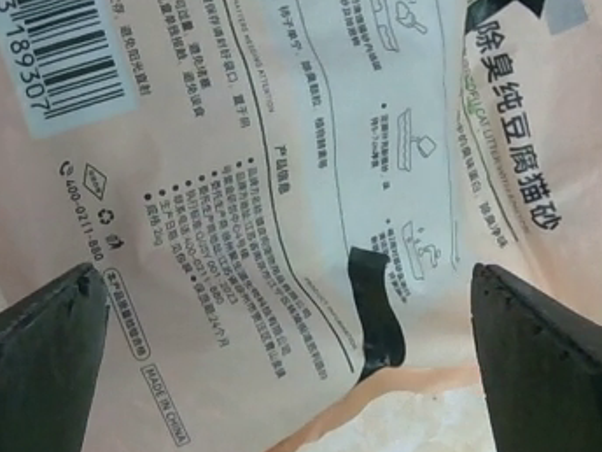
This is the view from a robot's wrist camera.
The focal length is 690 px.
- distance from camera to the surface at <35, 246>?
- ~0.201m
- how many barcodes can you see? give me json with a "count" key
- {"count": 1}
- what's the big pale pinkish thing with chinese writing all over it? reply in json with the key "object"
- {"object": "plastic bag of cat litter"}
- what is the distance from camera to the surface at <515, 104> minus the distance to the bag at <244, 37>
- ~0.072m
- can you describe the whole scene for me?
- a crinkly, pale pink plastic package with chinese text and light blue panels fills most of the view, lying on a light surface. dark gripper fingers poke in from the lower left and lower right. there's also a patch of the pale surface showing near the bottom.
